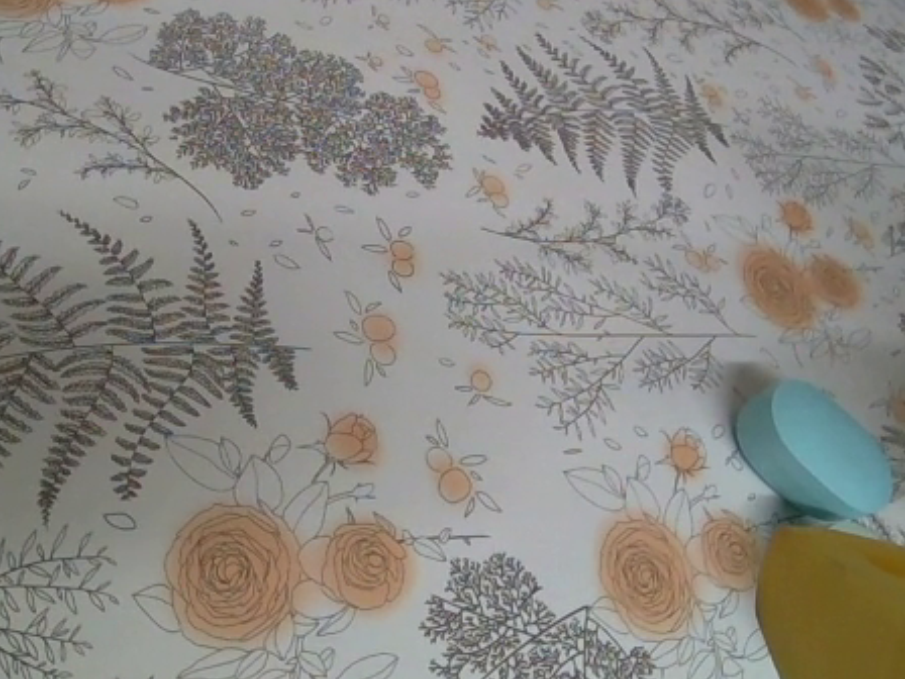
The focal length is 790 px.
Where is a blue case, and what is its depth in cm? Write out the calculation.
Location: (815, 447)
Edge pixels: (776, 493), (853, 416)
Apparent size = √((853 − 776)² + (493 − 416)²) = 109 px
Actual size ≈ 4.5 cm
Depth = focal length × actual size ÷ apparent size = 790 × 4.5 ÷ 109 = 32.6 cm
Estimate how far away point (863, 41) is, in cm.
53.2
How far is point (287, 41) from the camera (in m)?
0.343
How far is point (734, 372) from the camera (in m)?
0.339
